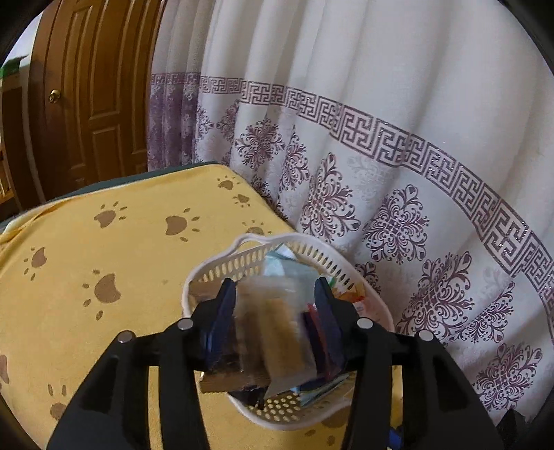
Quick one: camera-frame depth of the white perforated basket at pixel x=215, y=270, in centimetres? approximately 18.8 centimetres
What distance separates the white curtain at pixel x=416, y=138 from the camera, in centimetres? approximately 21.8 centimetres
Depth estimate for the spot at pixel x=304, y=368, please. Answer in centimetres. approximately 11.2 centimetres
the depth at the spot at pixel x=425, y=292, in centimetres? approximately 21.5 centimetres
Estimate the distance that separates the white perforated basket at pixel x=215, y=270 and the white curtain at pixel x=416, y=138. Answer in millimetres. approximately 289 millimetres
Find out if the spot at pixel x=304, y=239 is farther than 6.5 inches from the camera yes
